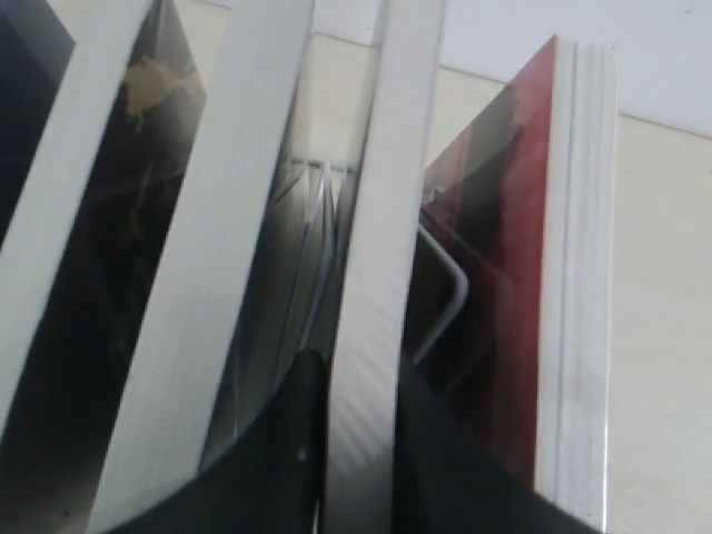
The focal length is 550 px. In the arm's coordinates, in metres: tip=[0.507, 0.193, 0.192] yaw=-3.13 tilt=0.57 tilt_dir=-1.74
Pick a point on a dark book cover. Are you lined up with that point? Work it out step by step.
Dark book cover: pixel (68, 397)
Where the gripper would land: (351, 389)
Error right in the picture ≈ -0.060 m
Error up in the picture ≈ -0.002 m
Picture right, in the arm's axes = (cos(yaw), sin(yaw)) = (cos(-3.13), sin(-3.13)) = (-1.000, -0.012)
Picture up, in the arm's axes = (-sin(yaw), cos(yaw)) = (0.012, -1.000)
Move = error right × picture right + error up × picture up = -0.060 × (-1.000, -0.012) + (-0.002) × (0.012, -1.000) = (0.060, 0.003) m
New position = tip + move = (0.507, 0.193) + (0.060, 0.003) = (0.567, 0.196) m
Length of the move = √(0.060² + 0.003²) = 0.060 m
Lined up (within 0.02 m)? 0.060 ≥ 0.02, so no
